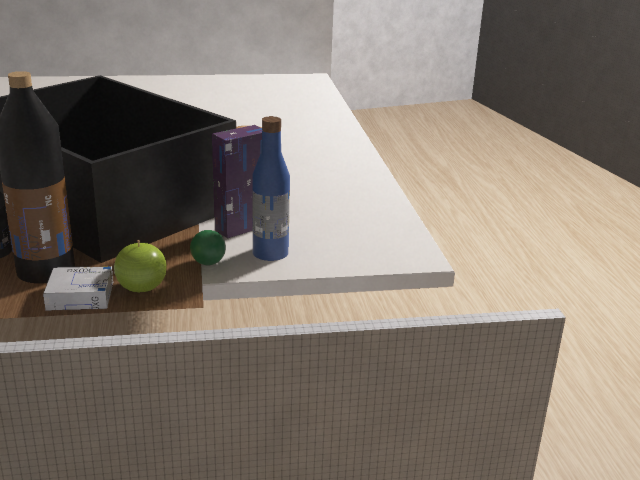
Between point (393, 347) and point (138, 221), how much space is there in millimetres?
569

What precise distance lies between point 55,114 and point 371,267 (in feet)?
2.389

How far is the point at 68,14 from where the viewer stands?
2.163m

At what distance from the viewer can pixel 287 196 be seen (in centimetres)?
127.3

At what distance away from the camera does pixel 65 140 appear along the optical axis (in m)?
1.614

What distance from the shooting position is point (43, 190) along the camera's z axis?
1.156m

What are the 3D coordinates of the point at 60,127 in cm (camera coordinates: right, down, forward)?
(-51.8, -22.4, 159.6)

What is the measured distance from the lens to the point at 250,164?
134.4 cm

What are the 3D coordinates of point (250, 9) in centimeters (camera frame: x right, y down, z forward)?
(-19.4, -64.4, 223.6)

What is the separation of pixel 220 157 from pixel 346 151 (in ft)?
1.676

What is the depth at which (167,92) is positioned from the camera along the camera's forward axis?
212.9 centimetres

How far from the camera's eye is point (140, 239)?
1.327m

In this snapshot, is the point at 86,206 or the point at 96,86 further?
the point at 96,86

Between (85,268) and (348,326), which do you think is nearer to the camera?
(348,326)

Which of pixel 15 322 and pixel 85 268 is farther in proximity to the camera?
pixel 15 322

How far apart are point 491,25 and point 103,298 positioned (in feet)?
12.079

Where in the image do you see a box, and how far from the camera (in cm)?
(78,288), 115.1 cm

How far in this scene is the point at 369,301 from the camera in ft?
8.467
